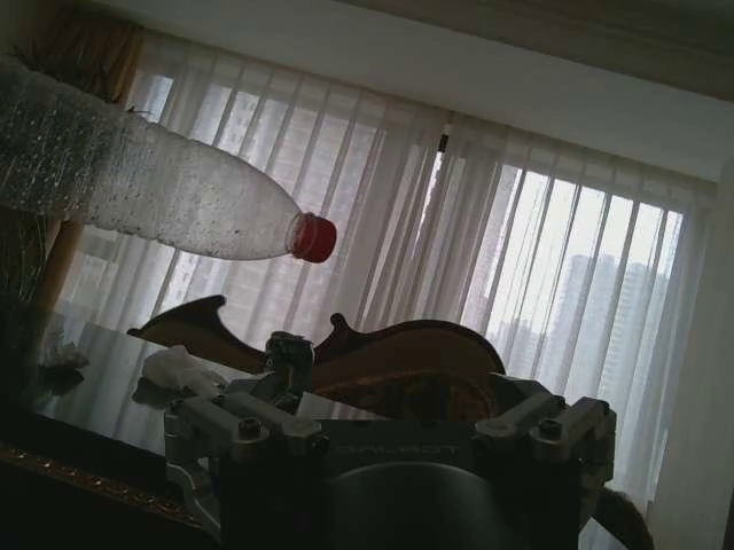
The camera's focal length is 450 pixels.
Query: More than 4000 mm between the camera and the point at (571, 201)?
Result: no
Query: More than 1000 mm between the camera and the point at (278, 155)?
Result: yes
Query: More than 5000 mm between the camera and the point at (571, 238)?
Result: no
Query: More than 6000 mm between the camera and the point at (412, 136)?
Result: no
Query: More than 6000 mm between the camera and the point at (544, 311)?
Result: no
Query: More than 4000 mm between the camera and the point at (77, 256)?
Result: no
